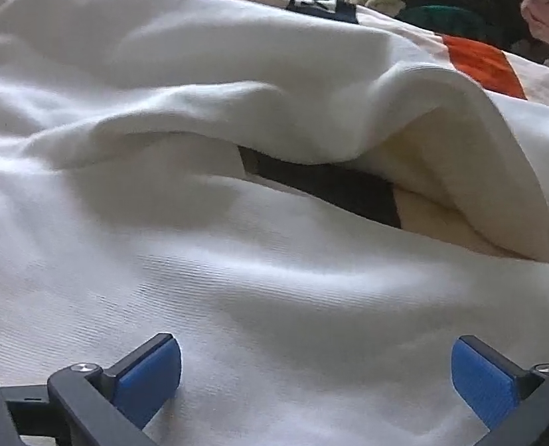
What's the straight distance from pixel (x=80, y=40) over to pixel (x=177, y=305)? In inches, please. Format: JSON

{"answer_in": 9.8}

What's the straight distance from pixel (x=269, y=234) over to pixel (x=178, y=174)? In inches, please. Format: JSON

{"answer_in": 2.1}

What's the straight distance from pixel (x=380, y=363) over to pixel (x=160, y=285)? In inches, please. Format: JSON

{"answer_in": 3.5}

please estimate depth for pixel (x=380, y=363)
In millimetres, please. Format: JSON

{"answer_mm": 179}

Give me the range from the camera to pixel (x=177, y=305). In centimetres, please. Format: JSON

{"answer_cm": 18.4}

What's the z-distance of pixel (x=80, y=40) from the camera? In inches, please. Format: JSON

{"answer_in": 13.2}

